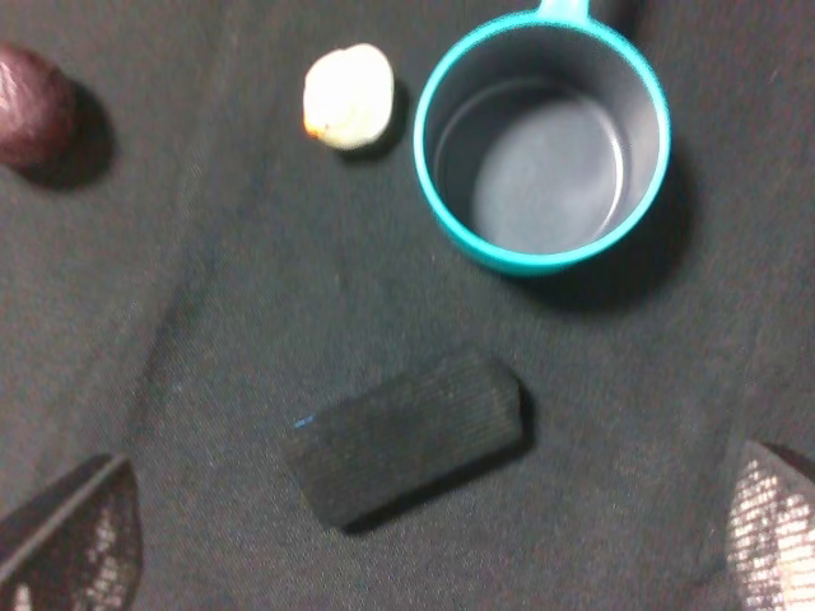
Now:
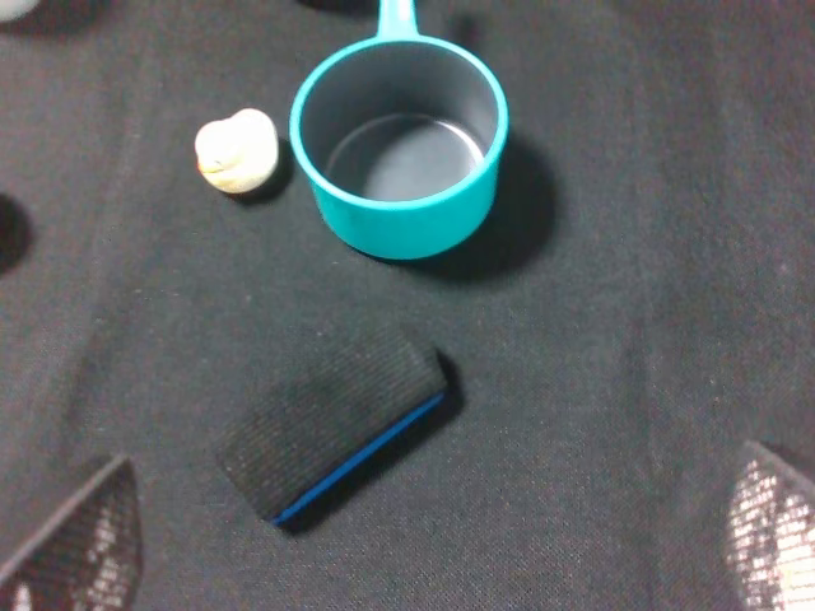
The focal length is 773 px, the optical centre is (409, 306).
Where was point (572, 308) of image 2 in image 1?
[671, 368]
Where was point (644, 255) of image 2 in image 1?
[767, 324]
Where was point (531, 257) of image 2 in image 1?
[644, 299]
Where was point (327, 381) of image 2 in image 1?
[406, 414]
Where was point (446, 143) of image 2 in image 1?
[589, 136]
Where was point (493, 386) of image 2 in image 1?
[568, 433]
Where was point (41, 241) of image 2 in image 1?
[125, 157]
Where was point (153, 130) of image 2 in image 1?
[257, 38]
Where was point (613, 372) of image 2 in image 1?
[693, 447]
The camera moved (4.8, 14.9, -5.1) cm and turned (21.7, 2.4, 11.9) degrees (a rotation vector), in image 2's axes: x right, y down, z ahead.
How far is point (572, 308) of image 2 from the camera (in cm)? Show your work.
In image 1: (671, 368)
Lens distortion: small
Corrected for the turn = (671, 368) rotated by (-21.7, -2.4, -11.9) degrees = (698, 622)
Shift in y = 622 - 308 = 314 px
Pixels from centre = 622 - 306 = 316 px
Depth = (focal length * move down - pixels from centre * move ahead) / shift = (773 * 14.9 - 316 * (-5.1)) / 314 = (11517.7 - (-1611.6)) / 314 = 13129.3 / 314 = 41.8 cm
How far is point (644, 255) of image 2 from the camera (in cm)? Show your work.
In image 1: (767, 324)
Lens distortion: small
Corrected for the turn = (767, 324) rotated by (-21.7, -2.4, -11.9) degrees = (777, 551)
Shift in y = 551 - 255 = 296 px
Pixels from centre = 551 - 306 = 245 px
Depth = (focal length * move down - pixels from centre * move ahead) / shift = (773 * 14.9 - 245 * (-5.1)) / 296 = (11517.7 - (-1249.5)) / 296 = 12767.2 / 296 = 43.1 cm
